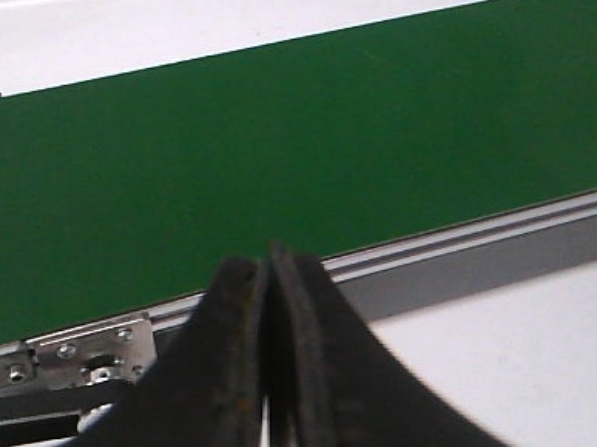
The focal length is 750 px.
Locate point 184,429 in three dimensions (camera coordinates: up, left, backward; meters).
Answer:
(-0.019, 0.011, -0.073)

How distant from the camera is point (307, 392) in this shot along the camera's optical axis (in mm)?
81

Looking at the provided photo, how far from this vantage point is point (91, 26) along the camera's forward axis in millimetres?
537

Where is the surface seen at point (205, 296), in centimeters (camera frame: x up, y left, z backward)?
(-1.0, 1.2, -10.3)

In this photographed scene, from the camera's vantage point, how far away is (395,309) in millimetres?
408

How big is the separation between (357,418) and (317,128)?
12.89 inches

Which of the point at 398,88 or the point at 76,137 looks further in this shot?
the point at 398,88

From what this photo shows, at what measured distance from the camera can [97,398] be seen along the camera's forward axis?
0.33 m

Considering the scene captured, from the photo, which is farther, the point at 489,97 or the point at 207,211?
the point at 489,97

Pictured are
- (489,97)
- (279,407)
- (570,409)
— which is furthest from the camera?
(489,97)

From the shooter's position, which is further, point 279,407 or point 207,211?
point 207,211

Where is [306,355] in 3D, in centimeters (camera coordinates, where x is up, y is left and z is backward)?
(-1.5, -0.1, -8.8)

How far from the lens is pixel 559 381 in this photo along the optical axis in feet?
1.29

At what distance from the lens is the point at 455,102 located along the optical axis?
1.339 feet

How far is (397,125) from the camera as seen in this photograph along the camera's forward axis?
39.7cm

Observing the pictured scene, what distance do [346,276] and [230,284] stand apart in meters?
0.26

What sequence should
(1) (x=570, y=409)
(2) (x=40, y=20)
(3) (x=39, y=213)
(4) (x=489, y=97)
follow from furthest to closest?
(2) (x=40, y=20)
(4) (x=489, y=97)
(1) (x=570, y=409)
(3) (x=39, y=213)

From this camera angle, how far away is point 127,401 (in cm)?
7.8

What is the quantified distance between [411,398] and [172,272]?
0.27 meters

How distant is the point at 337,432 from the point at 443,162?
1.058 feet

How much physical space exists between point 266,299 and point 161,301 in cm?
23.3

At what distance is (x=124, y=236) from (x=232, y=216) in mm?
51

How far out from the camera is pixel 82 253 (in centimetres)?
34.6
